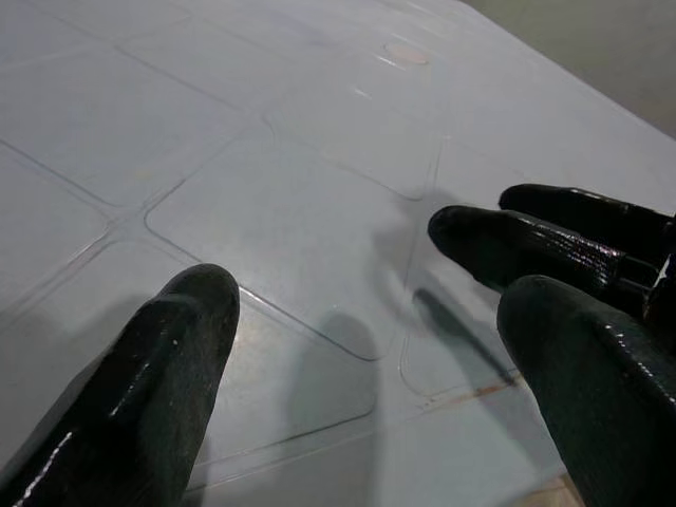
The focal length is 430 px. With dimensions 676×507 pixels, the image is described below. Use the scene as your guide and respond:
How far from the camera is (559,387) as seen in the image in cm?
7.9

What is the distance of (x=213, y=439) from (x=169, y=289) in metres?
0.06

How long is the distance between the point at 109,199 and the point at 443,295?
14.6cm

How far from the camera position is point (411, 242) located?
0.21 metres

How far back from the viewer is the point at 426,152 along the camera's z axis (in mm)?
298

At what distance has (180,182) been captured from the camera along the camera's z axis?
0.19 meters

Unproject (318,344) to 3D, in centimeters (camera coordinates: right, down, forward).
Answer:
(-0.9, 3.1, 15.1)

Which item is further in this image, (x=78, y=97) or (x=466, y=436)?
(x=78, y=97)

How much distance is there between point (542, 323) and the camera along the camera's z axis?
3.37 inches

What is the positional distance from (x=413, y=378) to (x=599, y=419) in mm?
89

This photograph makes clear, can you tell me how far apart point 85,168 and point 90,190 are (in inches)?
0.60

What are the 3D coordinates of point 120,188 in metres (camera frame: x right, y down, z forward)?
(-0.093, -0.029, 0.178)

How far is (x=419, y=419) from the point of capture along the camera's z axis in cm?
14.3

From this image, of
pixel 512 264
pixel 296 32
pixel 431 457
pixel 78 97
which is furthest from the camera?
pixel 296 32

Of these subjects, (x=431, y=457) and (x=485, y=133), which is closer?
(x=431, y=457)

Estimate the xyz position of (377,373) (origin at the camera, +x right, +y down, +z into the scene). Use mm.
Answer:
(12, 41, 151)

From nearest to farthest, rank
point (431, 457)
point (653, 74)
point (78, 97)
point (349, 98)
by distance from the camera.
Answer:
point (431, 457) < point (78, 97) < point (349, 98) < point (653, 74)

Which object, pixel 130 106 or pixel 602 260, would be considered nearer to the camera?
pixel 602 260

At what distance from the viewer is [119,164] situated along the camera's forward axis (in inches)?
7.45

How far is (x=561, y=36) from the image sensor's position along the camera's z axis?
3.052ft

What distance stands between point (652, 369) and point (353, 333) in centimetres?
10.7

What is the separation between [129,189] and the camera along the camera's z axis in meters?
0.18

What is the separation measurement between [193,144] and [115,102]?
0.05 meters
